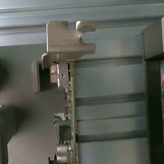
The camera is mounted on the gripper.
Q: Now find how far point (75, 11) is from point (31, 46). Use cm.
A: Approximately 5.9cm.
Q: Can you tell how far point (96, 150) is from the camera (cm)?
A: Approximately 26.9cm.
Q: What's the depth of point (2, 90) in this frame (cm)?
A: Approximately 25.2cm.
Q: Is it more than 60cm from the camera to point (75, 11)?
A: Nope.
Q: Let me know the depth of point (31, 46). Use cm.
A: Approximately 25.7cm.
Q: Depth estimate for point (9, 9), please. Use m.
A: Approximately 0.260m.
